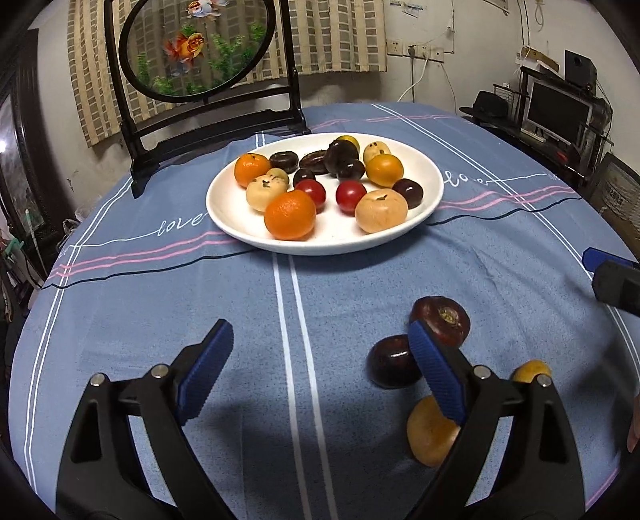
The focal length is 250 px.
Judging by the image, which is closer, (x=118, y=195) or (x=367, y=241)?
(x=367, y=241)

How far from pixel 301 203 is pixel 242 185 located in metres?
0.121

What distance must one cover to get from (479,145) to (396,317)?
1.280 feet

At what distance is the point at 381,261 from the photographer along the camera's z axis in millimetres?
193

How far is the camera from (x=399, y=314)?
0.519 feet

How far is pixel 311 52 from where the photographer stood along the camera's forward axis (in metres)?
0.744

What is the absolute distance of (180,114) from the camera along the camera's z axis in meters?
0.353

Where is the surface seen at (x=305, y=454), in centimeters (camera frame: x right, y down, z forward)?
(-0.7, 10.2, 9.4)

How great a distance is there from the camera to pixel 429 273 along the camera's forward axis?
179 millimetres

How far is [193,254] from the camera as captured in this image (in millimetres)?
210

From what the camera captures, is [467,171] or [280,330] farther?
[467,171]

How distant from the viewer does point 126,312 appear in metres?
0.161

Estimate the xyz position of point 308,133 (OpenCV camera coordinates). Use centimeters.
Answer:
(-2.0, -21.4, 40.3)

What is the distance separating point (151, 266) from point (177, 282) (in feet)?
0.158

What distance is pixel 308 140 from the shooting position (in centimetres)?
33.8

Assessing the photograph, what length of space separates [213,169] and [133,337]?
28.6 centimetres

